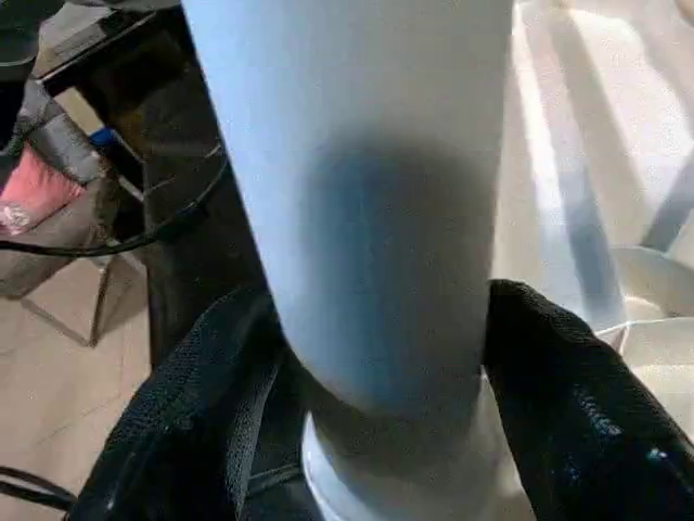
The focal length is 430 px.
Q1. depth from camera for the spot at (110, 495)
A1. About 5.4 cm.

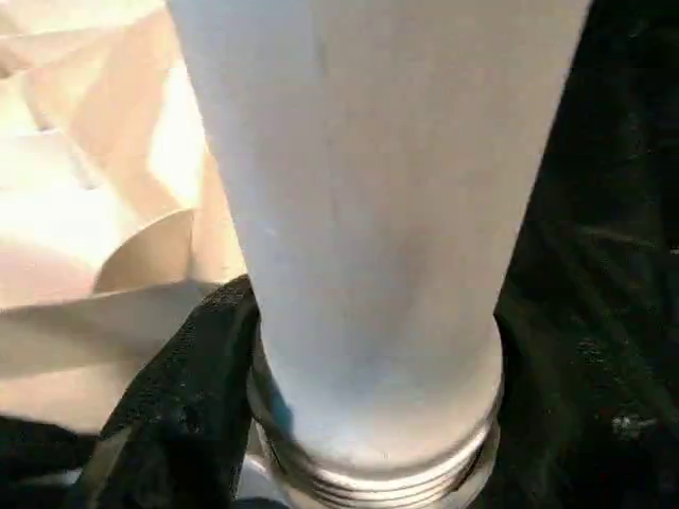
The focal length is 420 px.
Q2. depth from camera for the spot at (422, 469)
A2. About 8.1 cm.

